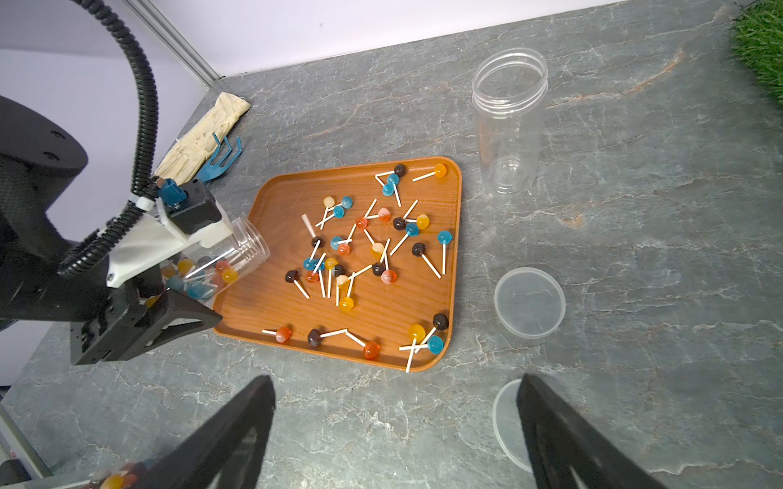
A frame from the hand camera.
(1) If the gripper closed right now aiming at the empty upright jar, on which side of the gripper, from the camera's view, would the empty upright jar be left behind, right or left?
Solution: right
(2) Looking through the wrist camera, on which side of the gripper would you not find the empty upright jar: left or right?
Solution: left
